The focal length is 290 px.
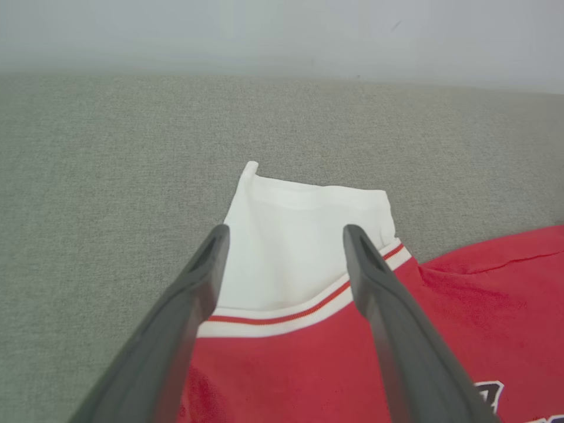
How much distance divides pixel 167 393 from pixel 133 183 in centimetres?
18.6

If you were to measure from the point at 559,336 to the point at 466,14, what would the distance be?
438 millimetres

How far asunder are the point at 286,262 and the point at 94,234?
0.131m

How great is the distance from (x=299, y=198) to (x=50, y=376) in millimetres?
188

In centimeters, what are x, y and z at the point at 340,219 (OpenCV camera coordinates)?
(4.2, 0.6, 21.0)

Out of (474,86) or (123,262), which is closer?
(123,262)

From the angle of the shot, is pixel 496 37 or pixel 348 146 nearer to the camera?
pixel 348 146

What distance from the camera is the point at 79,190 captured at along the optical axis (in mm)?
207

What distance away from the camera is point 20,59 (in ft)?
1.235

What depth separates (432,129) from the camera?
0.963 feet

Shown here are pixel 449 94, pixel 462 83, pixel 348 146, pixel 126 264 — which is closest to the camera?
pixel 126 264

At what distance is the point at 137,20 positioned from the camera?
1.178ft

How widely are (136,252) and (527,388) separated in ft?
0.887

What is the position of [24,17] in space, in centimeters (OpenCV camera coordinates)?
(-32.5, -24.4, 33.3)

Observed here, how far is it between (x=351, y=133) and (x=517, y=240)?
0.540 ft

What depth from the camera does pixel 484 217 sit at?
0.244 metres

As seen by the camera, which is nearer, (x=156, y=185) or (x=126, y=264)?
(x=126, y=264)

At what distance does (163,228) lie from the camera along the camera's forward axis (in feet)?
0.657

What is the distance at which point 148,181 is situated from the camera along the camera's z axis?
8.54 inches

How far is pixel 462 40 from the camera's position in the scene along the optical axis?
44.0cm

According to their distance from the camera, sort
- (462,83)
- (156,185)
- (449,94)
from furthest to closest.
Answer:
1. (462,83)
2. (449,94)
3. (156,185)

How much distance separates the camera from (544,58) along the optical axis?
48.0 cm

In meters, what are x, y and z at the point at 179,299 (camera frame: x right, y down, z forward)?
(-0.027, 0.023, 0.075)
